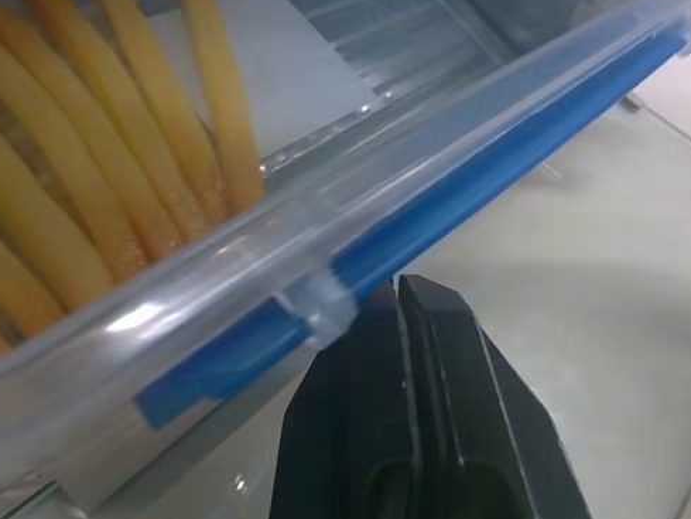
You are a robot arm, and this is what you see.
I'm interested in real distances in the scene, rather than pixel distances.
Input: Give me the direct distance from point (632, 330) to point (133, 115). A rough figure will do. Reply in plain English.
Output: About 6 inches, straight-line.
Input: Give me the direct distance from point (452, 55) to point (296, 256). A rough figure will do. Reply in plain English.
Output: About 6 inches, straight-line.
Input: Give me the direct distance from point (577, 292) to point (187, 358). A rough figure will do. Reply in plain English.
Output: About 6 inches, straight-line.
Input: Report the depth difference of point (632, 330) with respect to point (187, 358). A rough figure will do. Reply in plain English.
Output: 4 inches farther.
